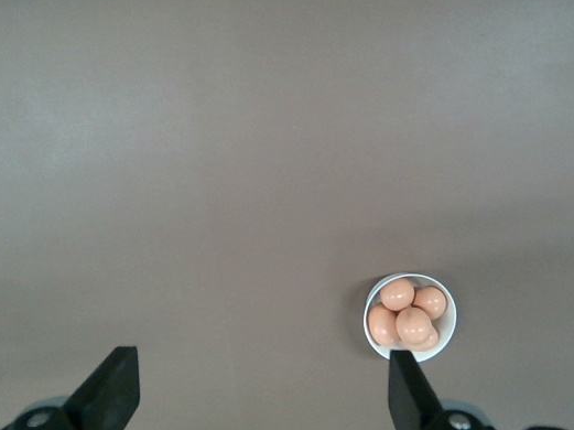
Question: Euclidean distance, fingertips → the orange-brown egg @ (379, 320) in cm? Leave out the unit.
Answer: 39.8

Question: how far ahead along the gripper direction is the bowl @ (445, 323)
(in cm) Leave out the unit.
Answer: 35.7

Question: Where's the bowl @ (445, 323) relative to the claw, left or right?
Answer: right

